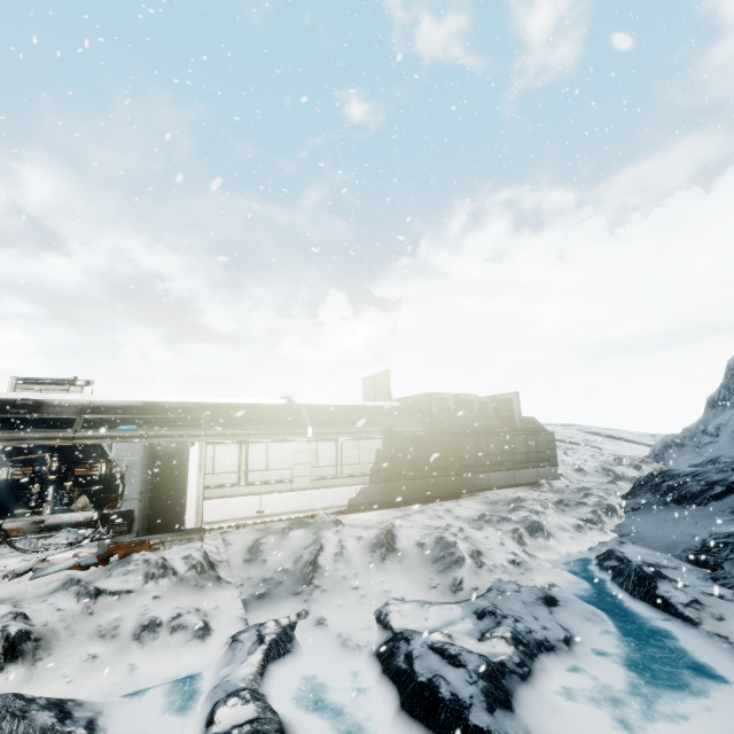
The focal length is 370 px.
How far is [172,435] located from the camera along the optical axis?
12.1 metres

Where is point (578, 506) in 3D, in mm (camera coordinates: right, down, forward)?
(8716, 5740, 15117)

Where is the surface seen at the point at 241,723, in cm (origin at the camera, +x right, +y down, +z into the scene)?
(-160, 453, 467)

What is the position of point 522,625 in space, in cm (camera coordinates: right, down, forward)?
(288, 479, 680)

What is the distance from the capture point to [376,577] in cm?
902

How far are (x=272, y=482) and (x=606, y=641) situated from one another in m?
9.91

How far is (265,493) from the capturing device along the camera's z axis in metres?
12.7

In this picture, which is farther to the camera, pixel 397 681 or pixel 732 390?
pixel 732 390

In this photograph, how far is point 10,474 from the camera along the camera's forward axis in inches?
626

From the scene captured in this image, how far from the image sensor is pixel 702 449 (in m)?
25.9

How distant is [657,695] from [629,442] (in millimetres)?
45557

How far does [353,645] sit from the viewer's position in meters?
6.72

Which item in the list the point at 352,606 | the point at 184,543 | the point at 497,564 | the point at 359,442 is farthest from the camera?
the point at 359,442

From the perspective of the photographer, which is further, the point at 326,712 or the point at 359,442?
the point at 359,442

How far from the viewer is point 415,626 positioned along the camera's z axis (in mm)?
7184

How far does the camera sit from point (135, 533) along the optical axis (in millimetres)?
10656

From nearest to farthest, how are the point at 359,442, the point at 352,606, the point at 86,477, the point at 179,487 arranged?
the point at 352,606
the point at 179,487
the point at 359,442
the point at 86,477

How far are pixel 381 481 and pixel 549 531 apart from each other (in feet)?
20.4

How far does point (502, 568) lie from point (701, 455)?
83.1 feet

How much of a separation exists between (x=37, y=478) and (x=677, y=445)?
38.7 m

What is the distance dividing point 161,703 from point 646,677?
7792 millimetres

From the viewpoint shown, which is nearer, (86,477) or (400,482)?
(400,482)

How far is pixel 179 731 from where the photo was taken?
517 centimetres
